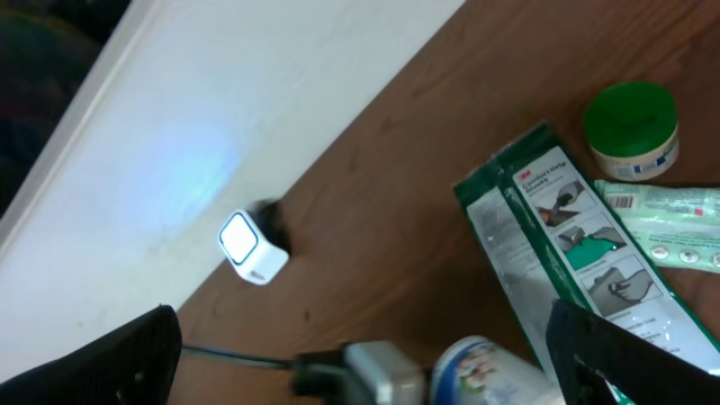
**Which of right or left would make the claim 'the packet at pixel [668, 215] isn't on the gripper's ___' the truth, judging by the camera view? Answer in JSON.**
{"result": "left"}

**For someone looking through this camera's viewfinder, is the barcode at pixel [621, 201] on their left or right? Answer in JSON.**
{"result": "right"}

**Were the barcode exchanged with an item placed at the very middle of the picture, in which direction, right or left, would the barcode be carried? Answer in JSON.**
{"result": "left"}

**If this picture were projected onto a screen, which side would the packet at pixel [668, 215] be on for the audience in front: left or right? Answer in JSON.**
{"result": "right"}

